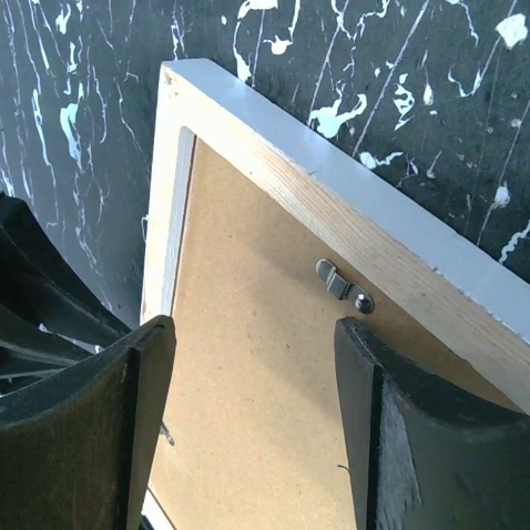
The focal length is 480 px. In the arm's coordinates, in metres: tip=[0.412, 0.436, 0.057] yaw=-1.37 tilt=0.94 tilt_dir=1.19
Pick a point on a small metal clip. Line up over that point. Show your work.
Small metal clip: pixel (346, 291)
Where the gripper would land: (308, 302)
Offset right in the picture ≈ 0.016 m
Offset up in the picture ≈ 0.010 m
Picture right, in the arm's axes = (cos(yaw), sin(yaw)) = (cos(-1.37), sin(-1.37)) = (0.199, -0.980)
Picture up, in the arm's axes = (-sin(yaw), cos(yaw)) = (0.980, 0.199)
Move = offset right * picture right + offset up * picture up = 0.016 * (0.199, -0.980) + 0.010 * (0.980, 0.199) = (0.013, -0.014) m
Goal = tip + move = (0.412, 0.436) + (0.013, -0.014) = (0.425, 0.422) m
Length of the move = sqrt(0.013^2 + (-0.014)^2) = 0.019 m
Already lined up (within 0.02 m)? 0.019 < 0.02, so yes
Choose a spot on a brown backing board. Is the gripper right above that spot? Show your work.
Brown backing board: pixel (251, 476)
Where the gripper would land: (308, 302)
Offset right in the picture ≈ -0.038 m
Offset up in the picture ≈ -0.113 m
Picture right, in the arm's axes = (cos(yaw), sin(yaw)) = (cos(-1.37), sin(-1.37)) = (0.199, -0.980)
Picture up, in the arm's axes = (-sin(yaw), cos(yaw)) = (0.980, 0.199)
Move = offset right * picture right + offset up * picture up = -0.038 * (0.199, -0.980) + (-0.113) * (0.980, 0.199) = (-0.118, 0.015) m
Goal = tip + move = (0.412, 0.436) + (-0.118, 0.015) = (0.294, 0.451) m
Length of the move = sqrt((-0.118)^2 + 0.015^2) = 0.119 m
Lined up (within 0.02 m)? 0.119 >= 0.02, so no
